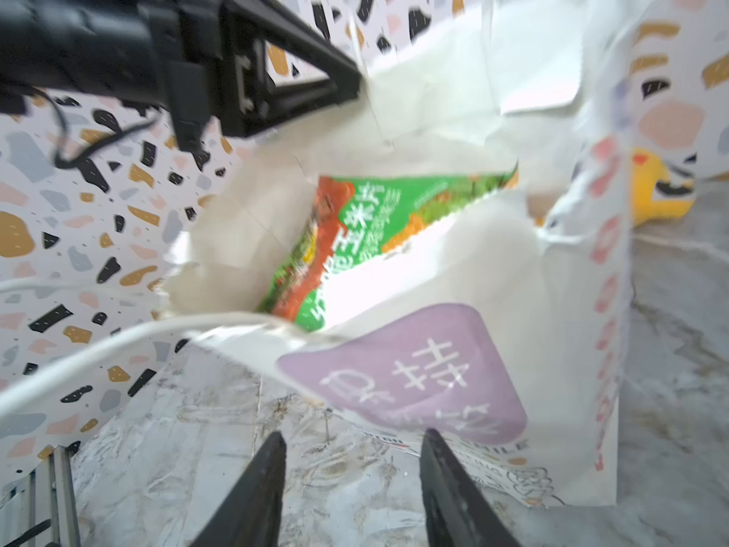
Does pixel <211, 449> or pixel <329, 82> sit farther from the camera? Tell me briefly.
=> Seen from the camera, of pixel <211, 449> and pixel <329, 82> the further one is pixel <211, 449>.
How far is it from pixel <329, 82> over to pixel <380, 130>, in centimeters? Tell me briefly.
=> From pixel <329, 82> to pixel <380, 130> it is 4.3 cm.
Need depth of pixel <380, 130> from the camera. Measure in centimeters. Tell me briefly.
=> From where the picture was taken, pixel <380, 130> is about 20.6 cm away.
